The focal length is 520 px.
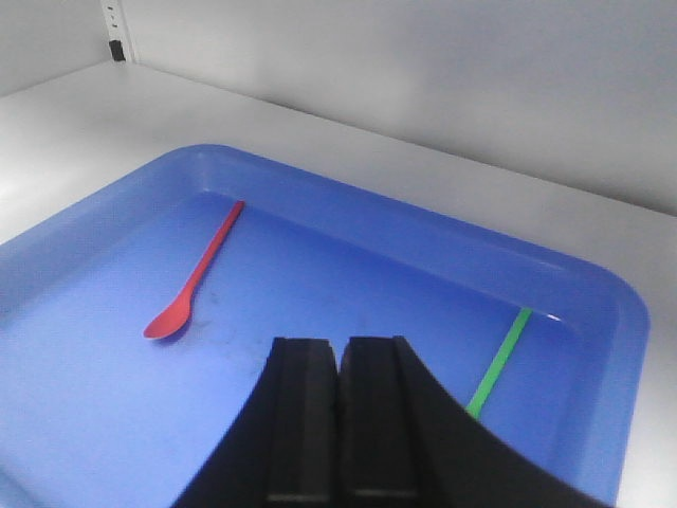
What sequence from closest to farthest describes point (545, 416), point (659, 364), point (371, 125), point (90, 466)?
point (90, 466) → point (545, 416) → point (659, 364) → point (371, 125)

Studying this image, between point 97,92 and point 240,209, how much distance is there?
0.30m

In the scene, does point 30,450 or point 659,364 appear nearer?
point 30,450

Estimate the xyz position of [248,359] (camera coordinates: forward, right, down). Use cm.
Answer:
(27.5, -4.7, 6.5)

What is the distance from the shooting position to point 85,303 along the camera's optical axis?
0.31 m

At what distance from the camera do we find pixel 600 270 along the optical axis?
28.9 centimetres

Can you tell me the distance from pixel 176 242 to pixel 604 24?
326mm

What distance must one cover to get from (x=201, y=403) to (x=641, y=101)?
34.8 cm

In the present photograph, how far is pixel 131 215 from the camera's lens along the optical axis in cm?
35.5

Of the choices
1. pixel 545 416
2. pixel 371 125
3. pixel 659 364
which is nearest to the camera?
pixel 545 416

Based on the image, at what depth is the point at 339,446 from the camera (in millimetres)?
78

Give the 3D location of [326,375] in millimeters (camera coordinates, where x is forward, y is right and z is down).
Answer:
(95, -2, 25)

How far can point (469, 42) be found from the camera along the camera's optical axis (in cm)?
41.2

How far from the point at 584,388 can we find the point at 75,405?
9.48 inches

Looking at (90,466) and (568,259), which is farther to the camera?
(568,259)

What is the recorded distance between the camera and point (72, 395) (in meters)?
0.26

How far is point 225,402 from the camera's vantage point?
0.25 m

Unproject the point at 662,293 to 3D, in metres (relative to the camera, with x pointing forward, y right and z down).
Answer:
(0.321, 0.199, 0.035)

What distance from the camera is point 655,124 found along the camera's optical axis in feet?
1.21

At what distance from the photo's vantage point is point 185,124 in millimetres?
513

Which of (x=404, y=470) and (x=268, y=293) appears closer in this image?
(x=404, y=470)

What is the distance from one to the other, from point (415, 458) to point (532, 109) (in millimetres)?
385

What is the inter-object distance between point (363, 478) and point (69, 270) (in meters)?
0.30
